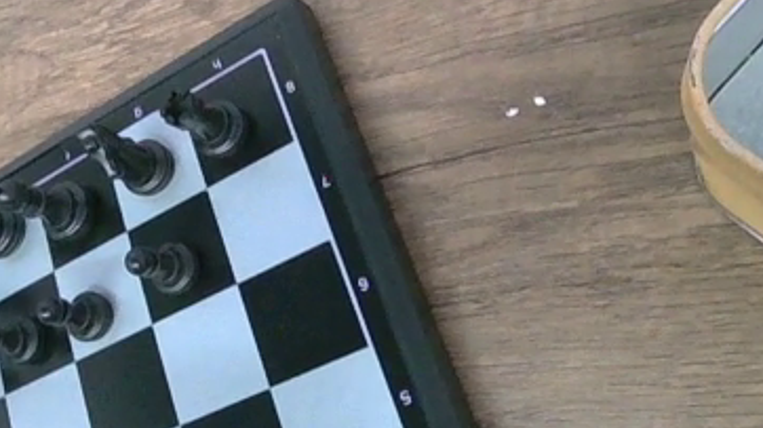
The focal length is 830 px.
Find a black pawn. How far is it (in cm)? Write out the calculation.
Position in the image: (167, 266)
Edge pixels: (127, 268), (197, 268)
Span in the image = 197 - 127 = 70 px
Actual span ≈ 2.0 cm
Depth = focal length · actual span / span in the image = 830 · 2.0 / 70 = 23.7 cm
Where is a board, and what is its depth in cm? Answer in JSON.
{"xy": [264, 420], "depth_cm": 23.0}
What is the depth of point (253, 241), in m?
0.24
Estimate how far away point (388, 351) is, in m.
0.22
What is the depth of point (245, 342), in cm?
23.7
